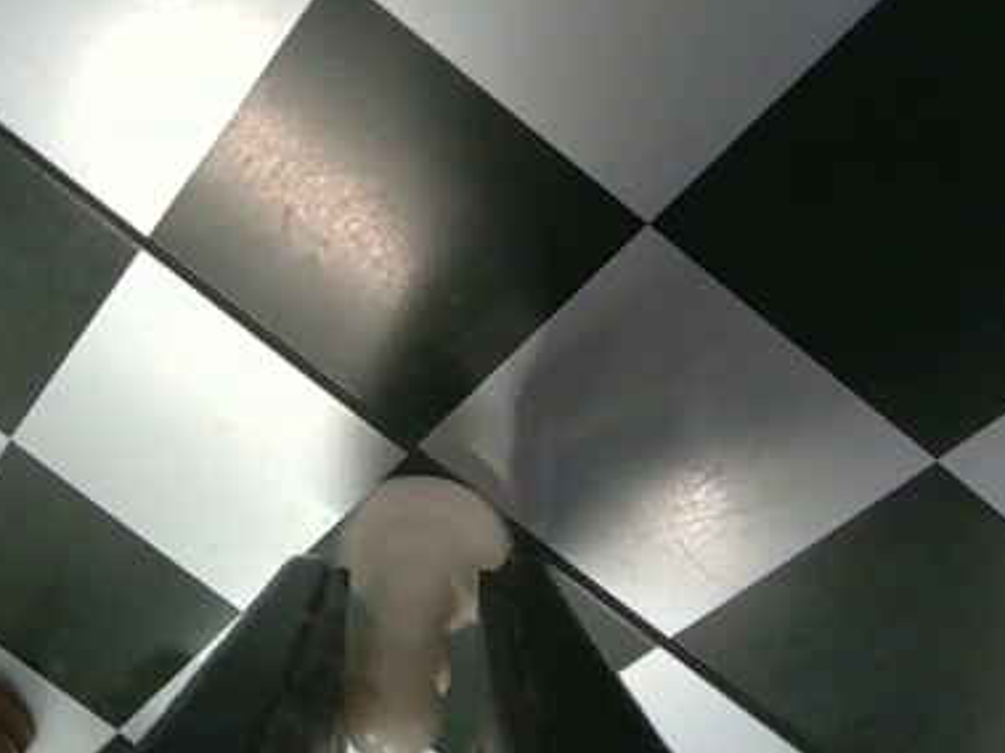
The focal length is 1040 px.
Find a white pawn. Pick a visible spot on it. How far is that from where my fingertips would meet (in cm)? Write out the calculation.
Where the fingertips would meet: at (420, 613), depth: about 9.5 cm
White pawn: at (417, 544), depth: about 9.6 cm
Forward = object depth - fingertip depth = 9.6 - 9.5 = 0.1 cm
Right of the fingertips: about 0.0 cm
Down from the fingertips: about -0.6 cm
Distance = sqrt(forward^2 + right^2 + down^2) = sqrt(0.1^2 + 0.0^2 + (-0.6)^2) = 0.6 cm
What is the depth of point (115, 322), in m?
0.100
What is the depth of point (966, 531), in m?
0.087
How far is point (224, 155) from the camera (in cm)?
8.9
